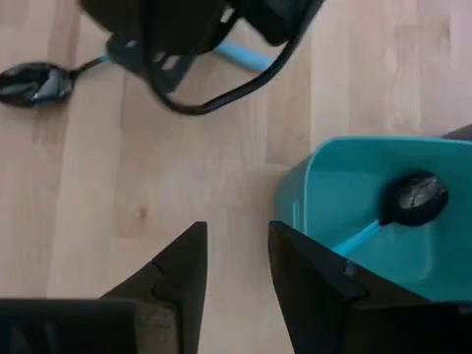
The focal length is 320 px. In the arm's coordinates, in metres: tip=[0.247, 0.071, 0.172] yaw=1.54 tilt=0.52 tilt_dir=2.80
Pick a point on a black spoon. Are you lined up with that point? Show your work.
Black spoon: at (34, 84)
Going straight down, the gripper lands at: (182, 225)
Error right in the image ≈ -0.126 m
Error up in the image ≈ 0.113 m
Image right, in the arm's axes = (cos(yaw), sin(yaw)) = (cos(1.54), sin(1.54)) = (0.031, 1.000)
Image up, in the arm's axes = (-sin(yaw), cos(yaw)) = (-1.000, 0.031)
Move = error right × image right + error up × image up = -0.126 × (0.031, 1.000) + 0.113 × (-1.000, 0.031) = (-0.117, -0.122) m
Target = tip + move = (0.247, 0.071) + (-0.117, -0.122) = (0.130, -0.051) m
Length of the move = √((-0.117)² + (-0.122)²) = 0.169 m
Lined up (within 0.02 m)? 0.169 ≥ 0.02, so no
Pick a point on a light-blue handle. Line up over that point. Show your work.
Light-blue handle: at (245, 57)
Going straight down, the gripper lands at: (182, 225)
Error right in the image ≈ 0.060 m
Error up in the image ≈ 0.167 m
Image right, in the arm's axes = (cos(yaw), sin(yaw)) = (cos(1.54), sin(1.54)) = (0.031, 1.000)
Image up, in the arm's axes = (-sin(yaw), cos(yaw)) = (-1.000, 0.031)
Move = error right × image right + error up × image up = 0.060 × (0.031, 1.000) + 0.167 × (-1.000, 0.031) = (-0.165, 0.065) m
Target = tip + move = (0.247, 0.071) + (-0.165, 0.065) = (0.082, 0.136) m
Length of the move = √((-0.165)² + 0.065²) = 0.177 m
Lined up before moving (within 0.02 m)? 0.177 ≥ 0.02, so no
